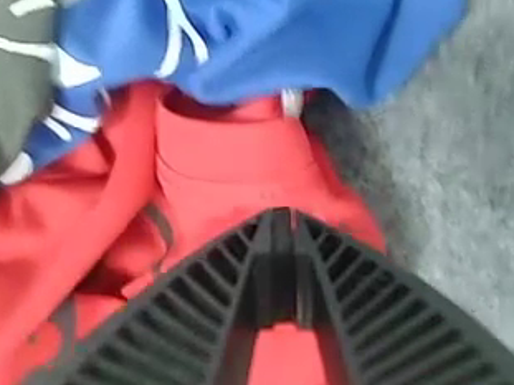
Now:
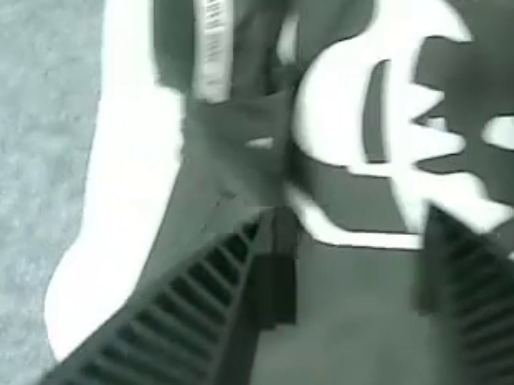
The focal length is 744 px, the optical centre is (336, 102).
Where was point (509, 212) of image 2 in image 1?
out of view
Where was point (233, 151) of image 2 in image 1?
out of view
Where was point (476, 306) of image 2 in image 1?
on the gripper
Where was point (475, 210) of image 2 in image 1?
out of view
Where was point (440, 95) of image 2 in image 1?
out of view
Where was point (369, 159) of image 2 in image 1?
out of view
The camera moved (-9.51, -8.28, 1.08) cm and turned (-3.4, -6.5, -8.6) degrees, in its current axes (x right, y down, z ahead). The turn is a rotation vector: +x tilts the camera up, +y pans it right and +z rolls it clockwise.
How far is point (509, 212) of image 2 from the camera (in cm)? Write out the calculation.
Same point in image 1: out of view, so can't triangulate
Depth: about 18.9 cm
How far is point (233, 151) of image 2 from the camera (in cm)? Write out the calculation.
Same point in image 1: out of view, so can't triangulate
Depth: about 18.6 cm
